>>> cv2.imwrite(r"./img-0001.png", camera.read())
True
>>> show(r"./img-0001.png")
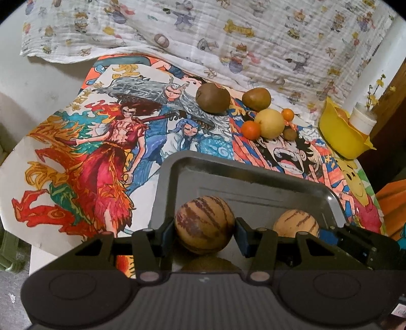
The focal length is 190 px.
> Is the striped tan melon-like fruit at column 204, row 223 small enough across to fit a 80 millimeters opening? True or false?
true
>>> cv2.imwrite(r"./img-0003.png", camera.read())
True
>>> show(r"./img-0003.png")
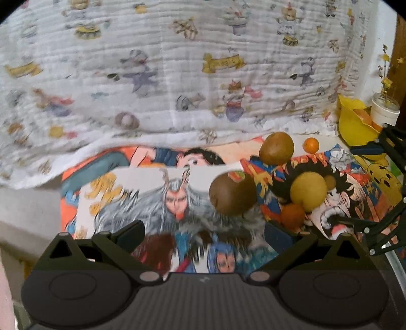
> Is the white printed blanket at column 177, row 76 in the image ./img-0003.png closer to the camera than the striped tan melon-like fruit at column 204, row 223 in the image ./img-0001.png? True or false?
false
